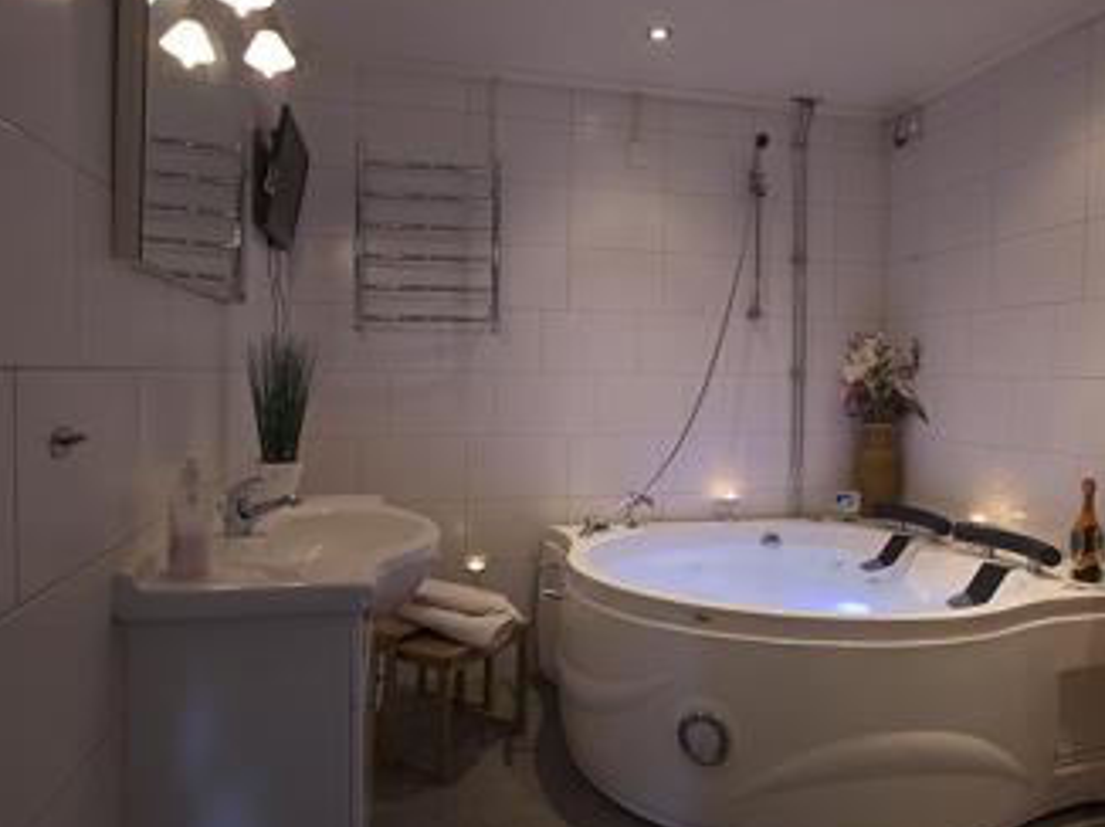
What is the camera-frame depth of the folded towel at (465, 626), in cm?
243.4
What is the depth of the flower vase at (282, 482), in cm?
185.4
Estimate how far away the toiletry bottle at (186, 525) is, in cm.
117.9
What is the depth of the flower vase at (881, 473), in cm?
330.3
